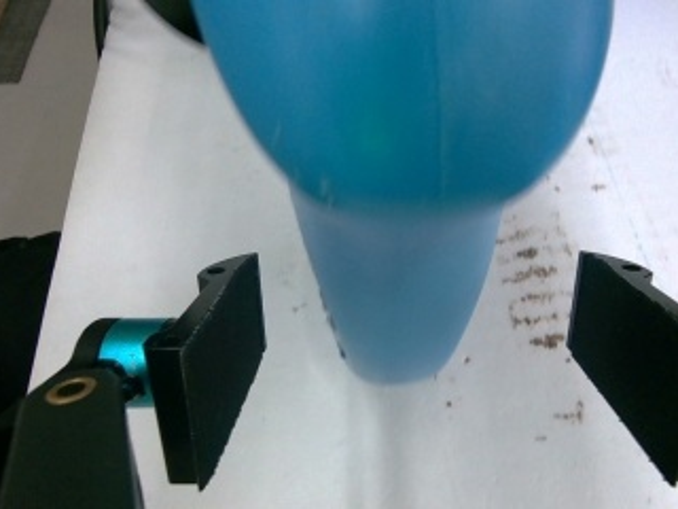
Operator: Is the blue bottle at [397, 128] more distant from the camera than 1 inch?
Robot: yes
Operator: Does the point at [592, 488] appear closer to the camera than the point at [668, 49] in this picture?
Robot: yes
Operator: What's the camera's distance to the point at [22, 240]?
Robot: 16.0 inches
